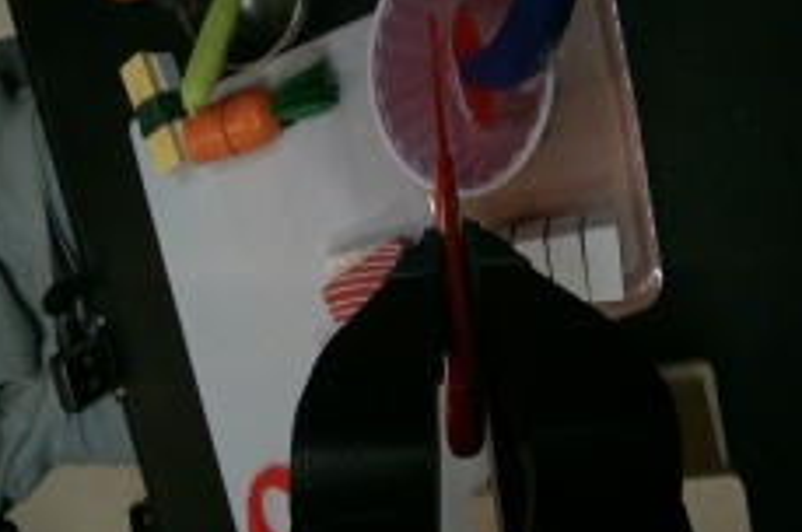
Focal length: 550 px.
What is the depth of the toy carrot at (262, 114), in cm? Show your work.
Actual size ~ 12.9 cm
Opposite edges: (186, 144), (333, 87)
Size in the image = sqrt((333 - 186)**2 + (144 - 87)**2) = 158 px
Distance = focal length * actual size / size in the image = 550 * 12.9 / 158 = 44.9 cm
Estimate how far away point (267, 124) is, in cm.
43.2
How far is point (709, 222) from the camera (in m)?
0.364
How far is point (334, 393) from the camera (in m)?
0.076
